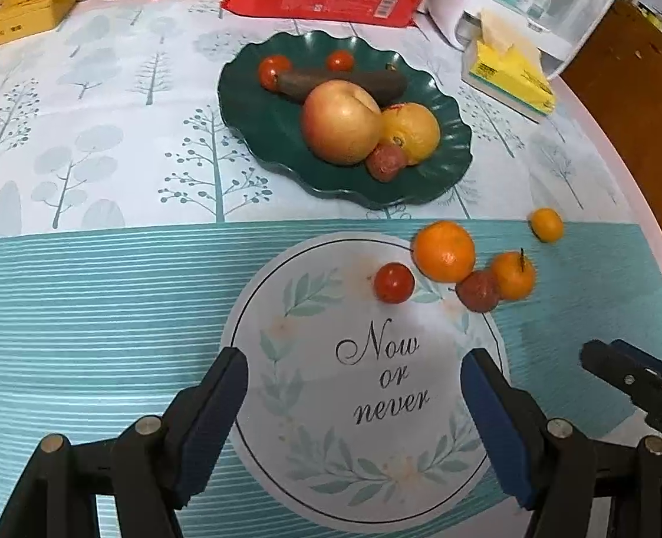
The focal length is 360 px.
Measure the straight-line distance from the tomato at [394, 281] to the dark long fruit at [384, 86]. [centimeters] 19.7
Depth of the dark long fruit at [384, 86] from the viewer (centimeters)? 30.8
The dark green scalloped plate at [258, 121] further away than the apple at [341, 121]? yes
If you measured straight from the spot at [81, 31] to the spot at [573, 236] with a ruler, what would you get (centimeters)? 65.0
